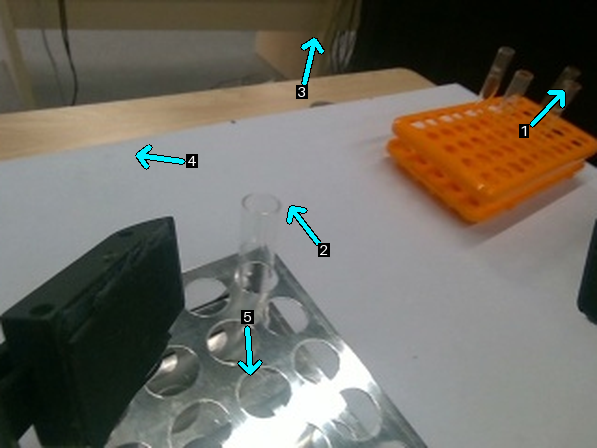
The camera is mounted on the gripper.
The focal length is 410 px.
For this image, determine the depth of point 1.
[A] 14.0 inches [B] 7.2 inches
[A] 14.0 inches
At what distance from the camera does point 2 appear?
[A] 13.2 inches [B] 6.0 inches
[A] 13.2 inches
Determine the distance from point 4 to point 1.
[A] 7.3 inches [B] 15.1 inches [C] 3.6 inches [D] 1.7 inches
[B] 15.1 inches
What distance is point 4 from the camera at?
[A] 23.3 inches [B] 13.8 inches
[B] 13.8 inches
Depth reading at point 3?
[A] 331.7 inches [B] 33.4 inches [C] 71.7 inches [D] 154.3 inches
[C] 71.7 inches
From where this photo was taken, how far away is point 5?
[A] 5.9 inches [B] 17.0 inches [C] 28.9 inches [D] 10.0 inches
[A] 5.9 inches
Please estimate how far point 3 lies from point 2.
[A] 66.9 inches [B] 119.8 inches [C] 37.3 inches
[A] 66.9 inches
